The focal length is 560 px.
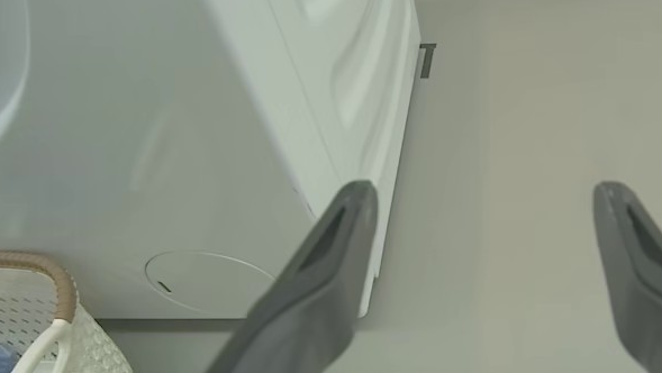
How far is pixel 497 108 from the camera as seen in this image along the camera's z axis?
70.4 cm

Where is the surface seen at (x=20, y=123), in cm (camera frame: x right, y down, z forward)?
(-18.1, -3.8, 37.9)

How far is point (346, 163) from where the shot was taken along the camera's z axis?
45.9 cm

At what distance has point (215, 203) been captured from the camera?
408mm

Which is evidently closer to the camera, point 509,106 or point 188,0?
point 188,0

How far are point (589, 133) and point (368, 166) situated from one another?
0.972ft

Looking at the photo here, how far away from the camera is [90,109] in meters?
0.358

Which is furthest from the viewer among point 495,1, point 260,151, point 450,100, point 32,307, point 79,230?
point 495,1

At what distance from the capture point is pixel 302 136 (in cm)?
38.0

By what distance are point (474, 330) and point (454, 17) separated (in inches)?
21.75

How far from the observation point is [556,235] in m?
0.547

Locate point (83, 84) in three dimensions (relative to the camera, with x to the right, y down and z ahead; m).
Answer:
(-0.133, -0.056, 0.343)

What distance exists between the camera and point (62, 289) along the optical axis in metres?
0.446

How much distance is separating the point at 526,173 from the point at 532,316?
186 mm

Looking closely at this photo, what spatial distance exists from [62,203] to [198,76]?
175 millimetres

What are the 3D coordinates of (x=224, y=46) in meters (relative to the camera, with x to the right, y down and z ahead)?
(-0.053, -0.072, 0.304)

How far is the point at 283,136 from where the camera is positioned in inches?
13.96

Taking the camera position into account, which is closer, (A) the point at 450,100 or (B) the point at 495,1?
(A) the point at 450,100

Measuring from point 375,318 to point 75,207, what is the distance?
0.264 meters

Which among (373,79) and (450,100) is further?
(450,100)

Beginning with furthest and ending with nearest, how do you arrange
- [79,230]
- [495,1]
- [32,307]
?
[495,1], [32,307], [79,230]

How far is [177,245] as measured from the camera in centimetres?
45.5

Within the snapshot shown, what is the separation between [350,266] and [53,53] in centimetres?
28.8
